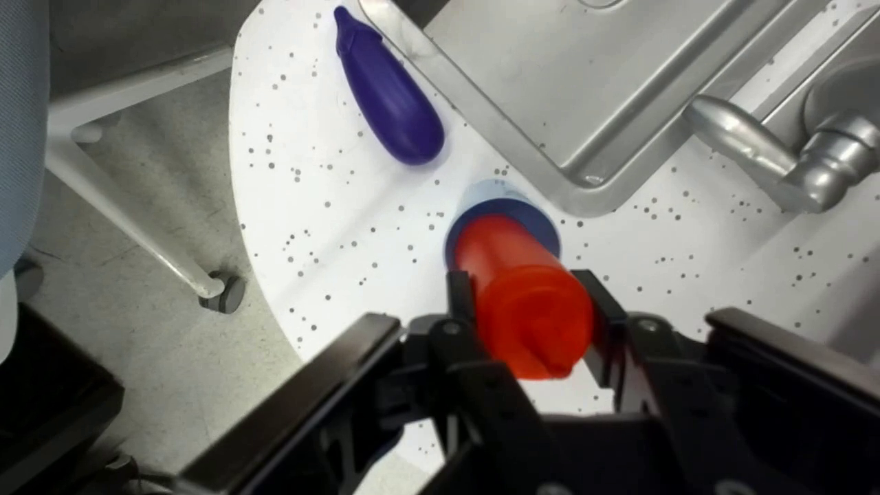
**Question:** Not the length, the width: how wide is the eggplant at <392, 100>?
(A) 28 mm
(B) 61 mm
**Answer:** (A) 28 mm

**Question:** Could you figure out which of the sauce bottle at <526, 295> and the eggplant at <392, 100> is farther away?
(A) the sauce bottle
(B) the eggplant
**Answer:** (B) the eggplant

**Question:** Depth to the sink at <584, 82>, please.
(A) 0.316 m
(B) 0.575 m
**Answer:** (A) 0.316 m

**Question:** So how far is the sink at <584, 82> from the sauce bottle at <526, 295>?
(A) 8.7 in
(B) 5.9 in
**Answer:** (A) 8.7 in

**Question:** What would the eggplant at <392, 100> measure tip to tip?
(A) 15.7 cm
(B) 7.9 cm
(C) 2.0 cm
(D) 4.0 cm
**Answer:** (B) 7.9 cm

